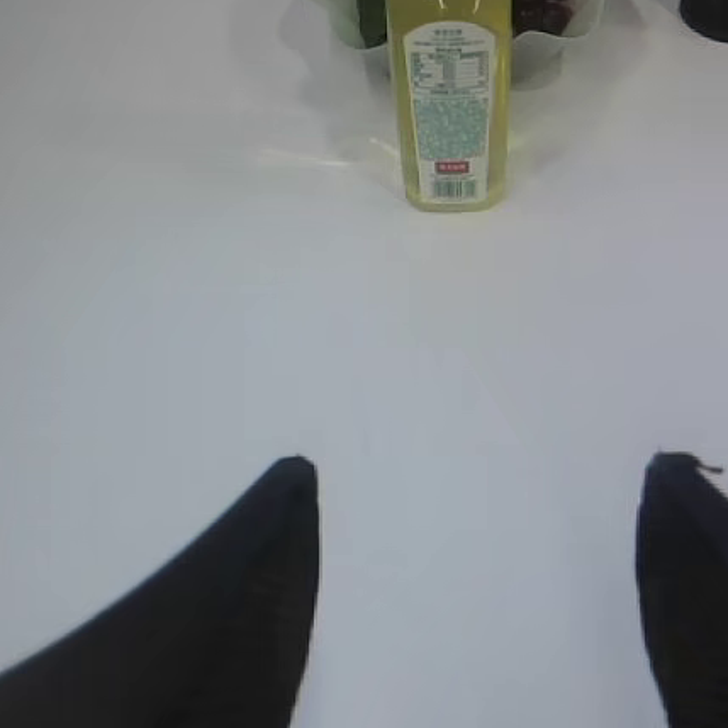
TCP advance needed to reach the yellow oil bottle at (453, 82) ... 32.4 cm
